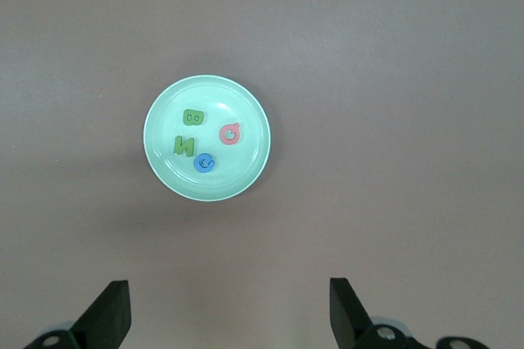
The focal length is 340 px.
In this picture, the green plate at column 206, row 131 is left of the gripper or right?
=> Left.
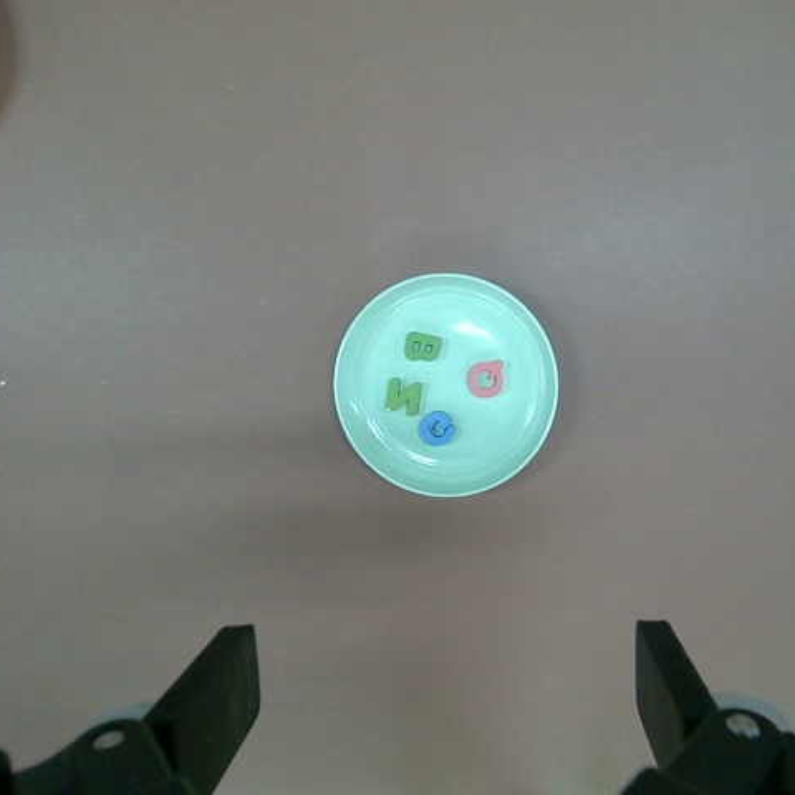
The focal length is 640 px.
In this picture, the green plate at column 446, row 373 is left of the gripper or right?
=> Left.
